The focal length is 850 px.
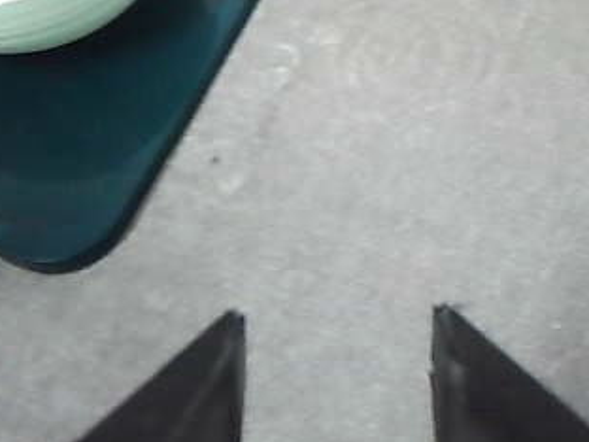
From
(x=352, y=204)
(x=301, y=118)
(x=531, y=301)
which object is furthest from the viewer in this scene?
(x=301, y=118)

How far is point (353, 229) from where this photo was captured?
1.012 feet

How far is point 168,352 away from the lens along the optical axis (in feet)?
0.967

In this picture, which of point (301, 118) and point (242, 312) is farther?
point (301, 118)

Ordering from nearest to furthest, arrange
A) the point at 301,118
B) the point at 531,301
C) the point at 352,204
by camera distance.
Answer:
the point at 531,301, the point at 352,204, the point at 301,118

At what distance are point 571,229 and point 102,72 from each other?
0.643ft

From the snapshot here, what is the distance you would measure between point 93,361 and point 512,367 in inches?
8.43

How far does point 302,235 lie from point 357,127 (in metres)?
0.050

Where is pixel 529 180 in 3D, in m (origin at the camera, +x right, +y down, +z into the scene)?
(0.086, -0.015, 0.309)

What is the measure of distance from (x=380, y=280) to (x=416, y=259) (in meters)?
0.015

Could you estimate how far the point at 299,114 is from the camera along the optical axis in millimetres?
336

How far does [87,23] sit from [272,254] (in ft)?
0.377

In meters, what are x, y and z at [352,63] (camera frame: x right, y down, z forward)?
(0.024, -0.065, 0.346)

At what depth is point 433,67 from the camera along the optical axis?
1.116 ft

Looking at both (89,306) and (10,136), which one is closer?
(89,306)

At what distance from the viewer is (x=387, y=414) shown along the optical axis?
0.903 feet

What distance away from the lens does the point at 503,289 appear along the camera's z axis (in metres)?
0.290

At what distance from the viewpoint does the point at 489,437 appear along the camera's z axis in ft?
0.301

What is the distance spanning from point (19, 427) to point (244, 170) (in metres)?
0.115

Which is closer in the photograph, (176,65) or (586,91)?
(586,91)

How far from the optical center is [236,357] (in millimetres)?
114

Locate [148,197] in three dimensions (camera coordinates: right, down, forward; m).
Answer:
(-0.055, -0.009, 0.326)

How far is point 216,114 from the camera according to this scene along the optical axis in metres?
0.341
